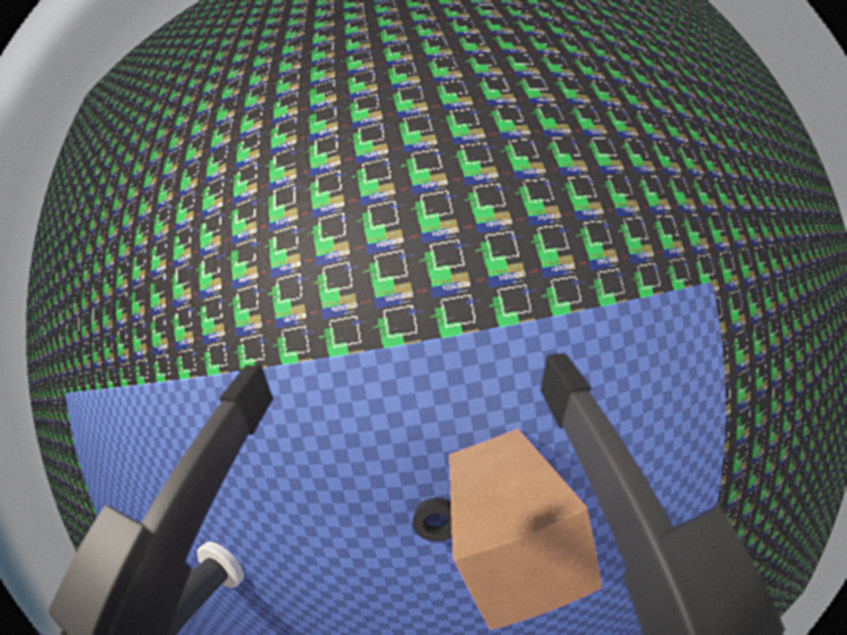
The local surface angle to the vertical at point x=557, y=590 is 90 deg.
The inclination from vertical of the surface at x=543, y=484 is 0 deg.
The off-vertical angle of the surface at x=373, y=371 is 90 deg.
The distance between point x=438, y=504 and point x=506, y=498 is 6 in.
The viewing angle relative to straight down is 6 deg.
